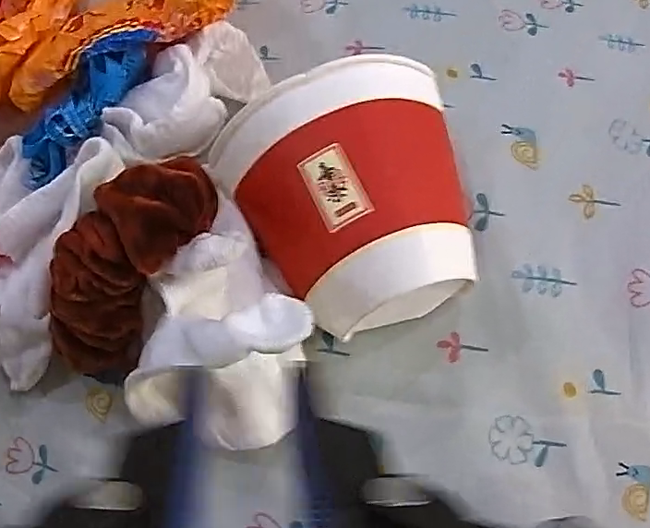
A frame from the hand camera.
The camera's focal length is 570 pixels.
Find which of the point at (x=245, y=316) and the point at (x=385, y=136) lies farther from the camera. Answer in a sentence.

I think the point at (x=385, y=136).

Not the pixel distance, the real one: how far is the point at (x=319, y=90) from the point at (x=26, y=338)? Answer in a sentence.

It's about 139 millimetres.

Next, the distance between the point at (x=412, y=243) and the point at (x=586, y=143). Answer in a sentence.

I'd say 106 millimetres.

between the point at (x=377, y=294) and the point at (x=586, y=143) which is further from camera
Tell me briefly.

Looks like the point at (x=586, y=143).

